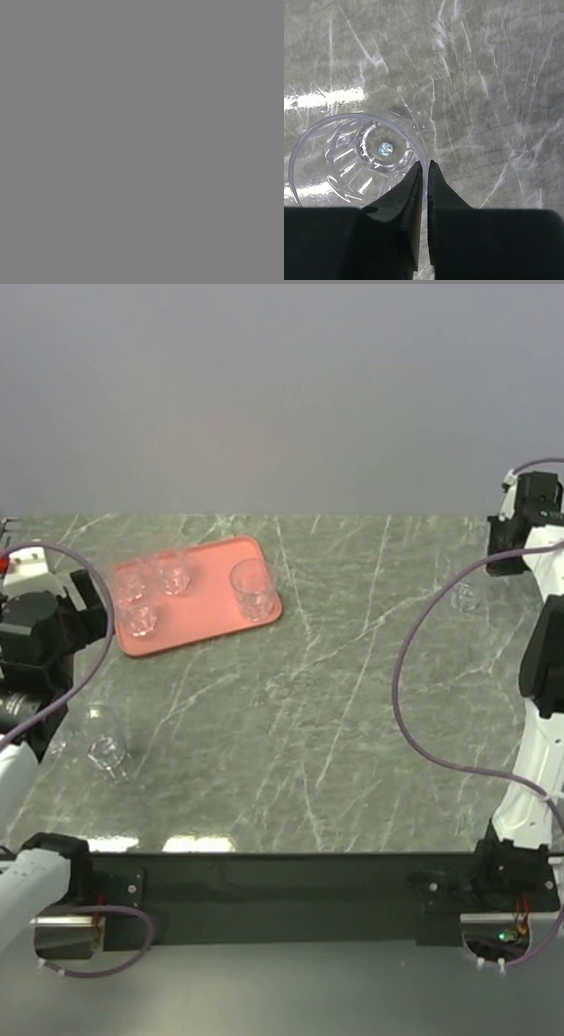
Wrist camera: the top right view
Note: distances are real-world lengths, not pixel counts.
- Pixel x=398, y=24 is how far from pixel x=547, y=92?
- approximately 14.8 cm
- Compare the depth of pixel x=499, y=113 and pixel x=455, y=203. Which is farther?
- pixel x=499, y=113
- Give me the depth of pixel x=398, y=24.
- approximately 19.7 cm
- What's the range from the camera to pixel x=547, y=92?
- approximately 20.7 cm
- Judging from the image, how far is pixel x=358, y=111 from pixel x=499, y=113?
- approximately 13.2 cm
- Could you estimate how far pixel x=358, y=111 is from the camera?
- approximately 21.7 cm
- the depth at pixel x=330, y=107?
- approximately 21.7 cm
